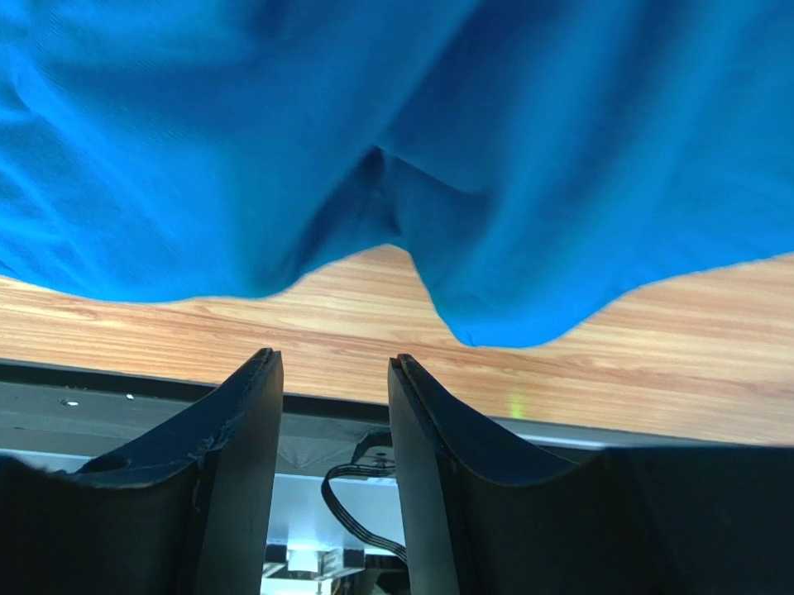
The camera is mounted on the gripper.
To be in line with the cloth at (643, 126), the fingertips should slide 6.9 cm right.
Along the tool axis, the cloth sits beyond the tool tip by 2.1 cm.
